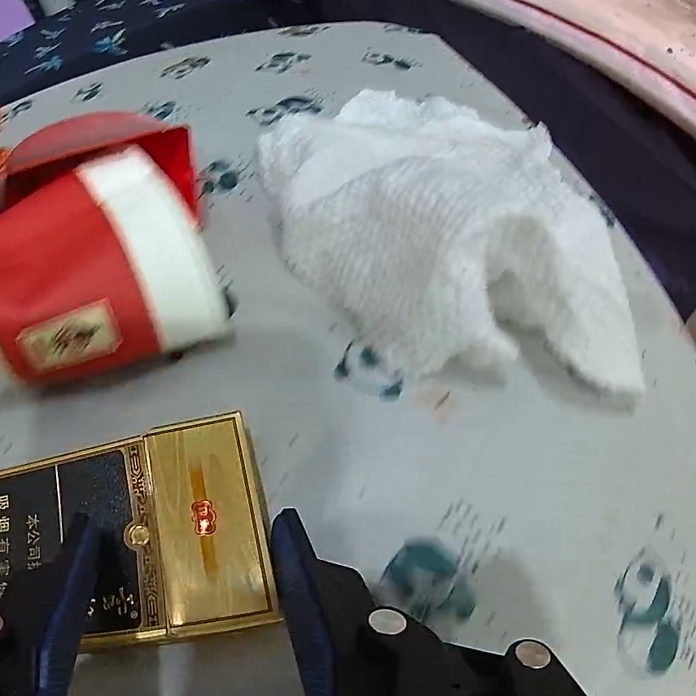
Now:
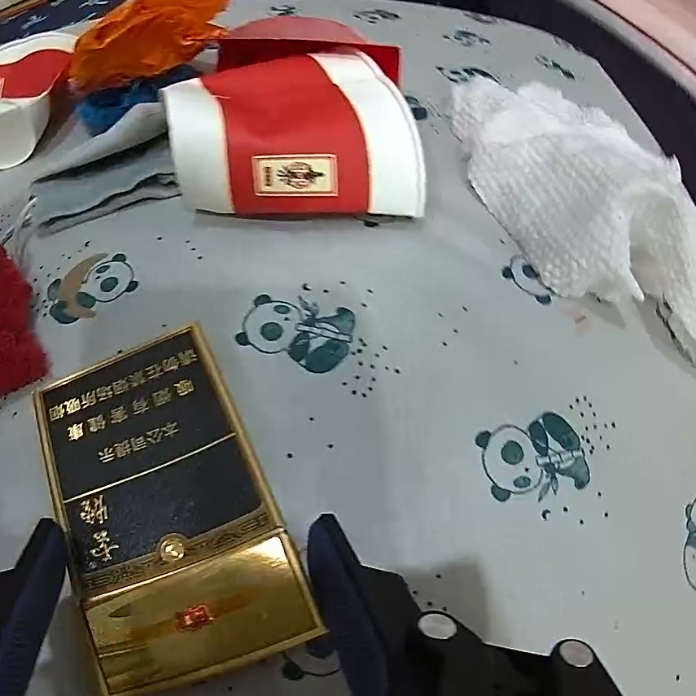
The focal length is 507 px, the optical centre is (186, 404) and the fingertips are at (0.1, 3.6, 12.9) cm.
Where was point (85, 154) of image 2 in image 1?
out of view
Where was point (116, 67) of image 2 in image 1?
out of view
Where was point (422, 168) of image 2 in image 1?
[209, 277]
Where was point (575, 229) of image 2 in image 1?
[408, 300]
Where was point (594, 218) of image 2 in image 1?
[428, 281]
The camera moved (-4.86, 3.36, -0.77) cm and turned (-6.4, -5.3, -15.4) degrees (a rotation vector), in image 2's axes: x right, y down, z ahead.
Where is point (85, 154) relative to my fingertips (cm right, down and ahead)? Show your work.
Same point in image 1: out of view, so can't triangulate
Estimated depth ≈ 19.1 cm
Right of the camera ≈ -4.3 cm
Down from the camera ≈ -10.5 cm
Offset = (right, down, depth) - fingertips = (-4.3, -10.5, 19.1) - (0.1, 3.6, 12.9) = (-4.4, -14.1, 6.2) cm
Between the fingers? no
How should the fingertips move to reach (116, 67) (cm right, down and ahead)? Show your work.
Same point in image 1: out of view, so can't triangulate
Estimated depth ≈ 18.8 cm
Right of the camera ≈ -3.1 cm
Down from the camera ≈ -15.0 cm
Offset = (right, down, depth) - fingertips = (-3.1, -15.0, 18.8) - (0.1, 3.6, 12.9) = (-3.2, -18.6, 5.9) cm
Between the fingers? no
